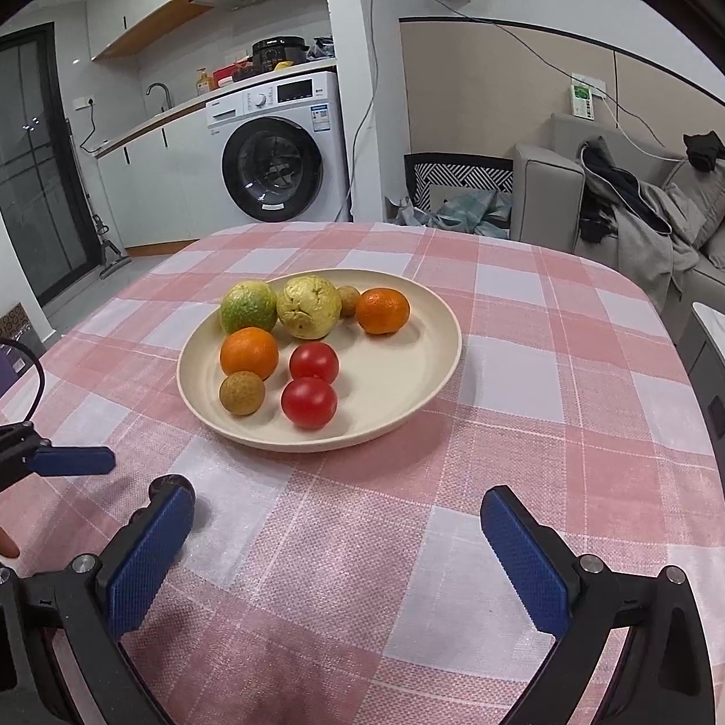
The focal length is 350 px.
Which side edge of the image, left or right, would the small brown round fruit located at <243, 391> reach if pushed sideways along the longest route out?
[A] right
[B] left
A
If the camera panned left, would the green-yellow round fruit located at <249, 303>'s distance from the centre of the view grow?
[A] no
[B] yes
A
